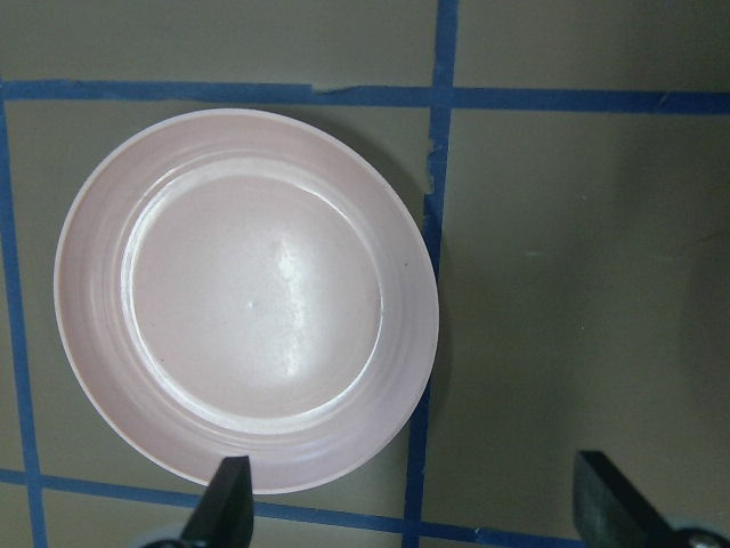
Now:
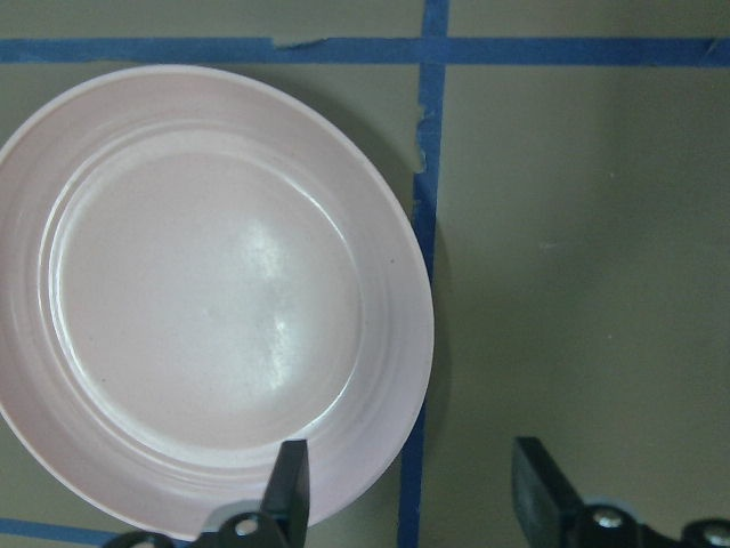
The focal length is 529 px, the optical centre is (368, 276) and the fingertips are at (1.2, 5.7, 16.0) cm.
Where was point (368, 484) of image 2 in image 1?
[381, 447]
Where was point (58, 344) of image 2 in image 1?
[126, 329]
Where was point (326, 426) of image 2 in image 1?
[348, 400]
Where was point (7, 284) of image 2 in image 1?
[88, 279]
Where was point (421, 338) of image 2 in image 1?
[428, 328]
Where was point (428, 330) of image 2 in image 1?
[434, 321]
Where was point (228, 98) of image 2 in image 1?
[275, 133]
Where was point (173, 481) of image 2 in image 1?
[219, 444]
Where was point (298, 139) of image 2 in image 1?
[331, 167]
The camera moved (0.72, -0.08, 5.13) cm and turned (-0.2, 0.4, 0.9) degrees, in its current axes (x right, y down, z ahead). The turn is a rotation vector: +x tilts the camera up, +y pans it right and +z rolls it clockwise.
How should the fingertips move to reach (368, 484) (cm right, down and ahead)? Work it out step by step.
Match in image 1: (381, 447)
Lens distortion: small
Corrected for the turn = (381, 447) rotated by (0.2, -0.4, -0.9) degrees = (380, 445)
Shift in y = 445 - 484 = -39 px
Pixels from centre = 445 - 276 = 169 px
Depth = (focal length · move down - pixels from centre · move ahead) / shift = (529 · (-0.08) - 169 · 5.13) / (-39) = (-42.32 - 866.97) / (-39) = -909.29 / (-39) = 23.3 cm
Right of the camera = (x - centre x) · depth / focal length = (368 - 368) · 23.3 / 529 = 0.0 cm
Down from the camera = (y - centre y) · depth / focal length = (484 - 276) · 23.3 / 529 = 9.2 cm
Offset = (right, down, depth) - fingertips = (0.0, 9.2, 23.3) - (1.2, 5.7, 16.0) = (-1.2, 3.5, 7.3) cm
Between the fingers? no
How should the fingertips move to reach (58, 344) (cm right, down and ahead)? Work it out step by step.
Match in image 1: (126, 329)
Lens distortion: small
Corrected for the turn = (126, 329) rotated by (0.2, -0.4, -0.9) degrees = (122, 331)
Shift in x = 122 - 58 = 64 px
Pixels from centre = 122 - 368 = -246 px
Depth = (focal length · move right - pixels from centre · move ahead) / shift = (529 · 0.72 - (-246) · 5.13) / 64 = (380.88 - (-1261.98)) / 64 = 1642.86 / 64 = 25.7 cm
Right of the camera = (x - centre x) · depth / focal length = (58 - 368) · 25.7 / 529 = -15.1 cm
Down from the camera = (y - centre y) · depth / focal length = (344 - 276) · 25.7 / 529 = 3.3 cm
Offset = (right, down, depth) - fingertips = (-15.1, 3.3, 25.7) - (1.2, 5.7, 16.0) = (-16.3, -2.4, 9.7) cm
Between the fingers? no
